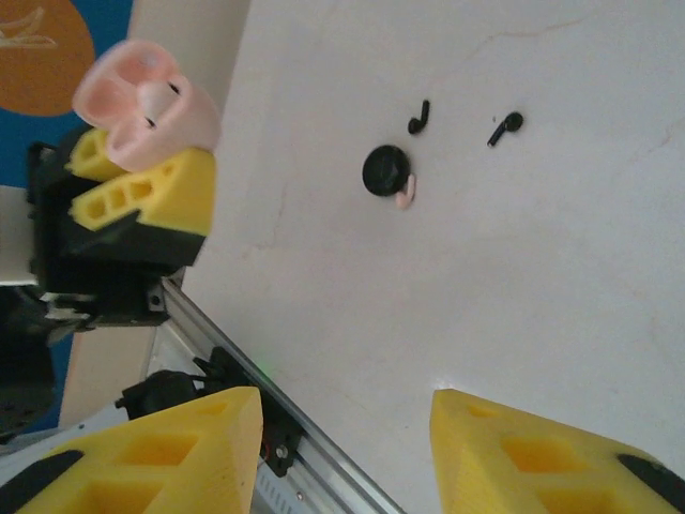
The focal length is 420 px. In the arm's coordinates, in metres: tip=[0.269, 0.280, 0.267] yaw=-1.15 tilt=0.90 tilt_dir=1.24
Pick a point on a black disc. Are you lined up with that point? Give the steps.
Black disc: pixel (386, 165)
Going straight down, the gripper lands at: (600, 337)
Error right in the picture ≈ -0.161 m
Error up in the picture ≈ 0.148 m
Picture right, in the arm's axes = (cos(yaw), sin(yaw)) = (cos(-1.15), sin(-1.15)) = (0.408, -0.913)
Picture up, in the arm's axes = (-sin(yaw), cos(yaw)) = (0.913, 0.408)
Move = error right · picture right + error up · picture up = -0.161 · (0.408, -0.913) + 0.148 · (0.913, 0.408) = (0.069, 0.207) m
New position = tip + move = (0.269, 0.280) + (0.069, 0.207) = (0.338, 0.487) m
Distance to move = √(0.069² + 0.207²) = 0.218 m
Lined up (within 0.02 m)? 0.218 ≥ 0.02, so no
